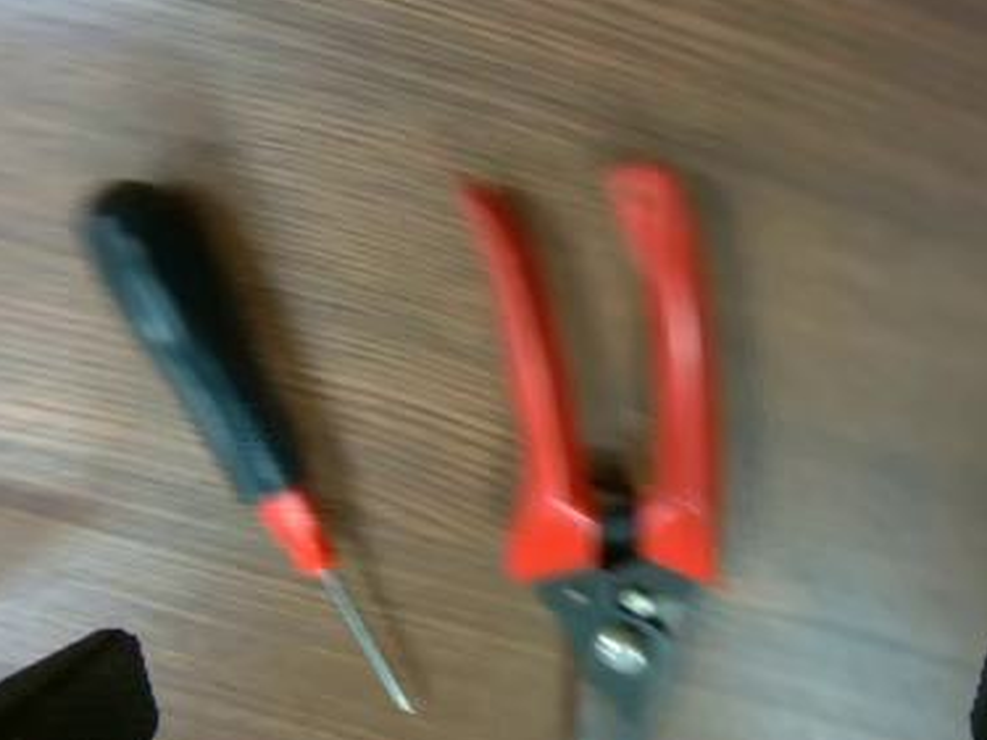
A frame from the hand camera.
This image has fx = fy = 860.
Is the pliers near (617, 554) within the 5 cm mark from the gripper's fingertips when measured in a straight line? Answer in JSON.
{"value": false}
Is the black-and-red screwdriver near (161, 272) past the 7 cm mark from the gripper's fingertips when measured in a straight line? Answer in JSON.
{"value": true}
